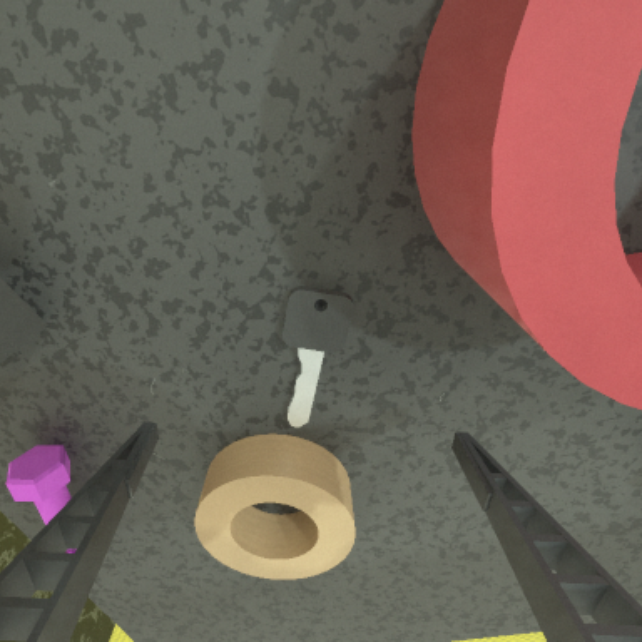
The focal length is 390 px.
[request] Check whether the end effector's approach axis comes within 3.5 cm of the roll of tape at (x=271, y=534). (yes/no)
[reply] No.
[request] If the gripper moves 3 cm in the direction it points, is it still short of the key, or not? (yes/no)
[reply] No.
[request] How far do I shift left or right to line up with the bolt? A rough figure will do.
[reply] 9 cm left.
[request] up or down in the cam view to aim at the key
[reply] Up.
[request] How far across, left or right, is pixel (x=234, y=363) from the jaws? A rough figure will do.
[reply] 2 cm left.
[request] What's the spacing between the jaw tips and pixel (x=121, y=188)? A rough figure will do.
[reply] Approx. 9 cm.
